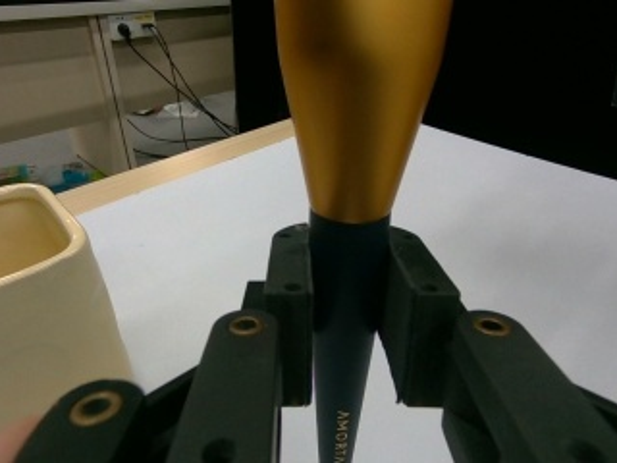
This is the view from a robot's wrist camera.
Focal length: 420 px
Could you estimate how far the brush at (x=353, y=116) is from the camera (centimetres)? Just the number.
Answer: 6.4
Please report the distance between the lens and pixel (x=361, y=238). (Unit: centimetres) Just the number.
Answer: 7.9
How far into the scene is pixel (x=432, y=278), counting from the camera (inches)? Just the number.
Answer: 3.1
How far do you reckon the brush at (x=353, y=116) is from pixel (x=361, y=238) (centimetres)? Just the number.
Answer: 2.4
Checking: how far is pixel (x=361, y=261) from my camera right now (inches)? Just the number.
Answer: 3.3
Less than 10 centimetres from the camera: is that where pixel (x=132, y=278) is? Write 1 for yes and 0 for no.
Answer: 0
